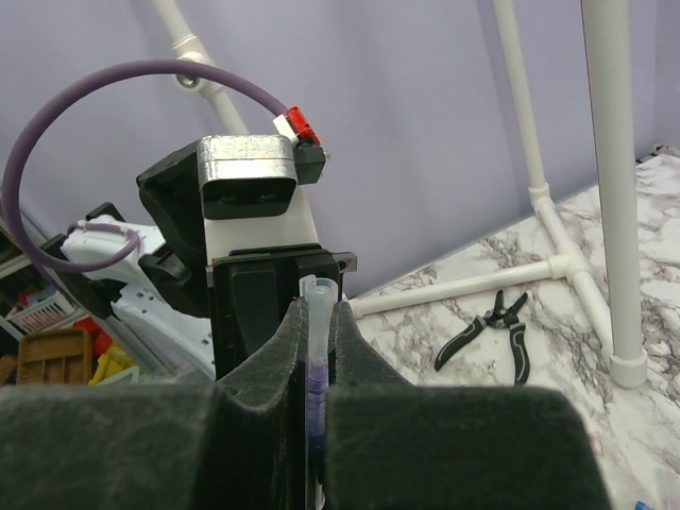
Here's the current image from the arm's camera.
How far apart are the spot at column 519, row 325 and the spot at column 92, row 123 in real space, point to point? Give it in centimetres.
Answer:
64.9 cm
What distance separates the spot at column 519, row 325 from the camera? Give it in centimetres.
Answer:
56.2 cm
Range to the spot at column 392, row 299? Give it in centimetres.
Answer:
68.5 cm
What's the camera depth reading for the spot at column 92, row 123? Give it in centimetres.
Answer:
57.3 cm
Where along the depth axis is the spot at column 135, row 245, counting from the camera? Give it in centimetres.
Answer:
37.2 cm
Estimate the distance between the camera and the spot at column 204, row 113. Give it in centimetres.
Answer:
59.8 cm
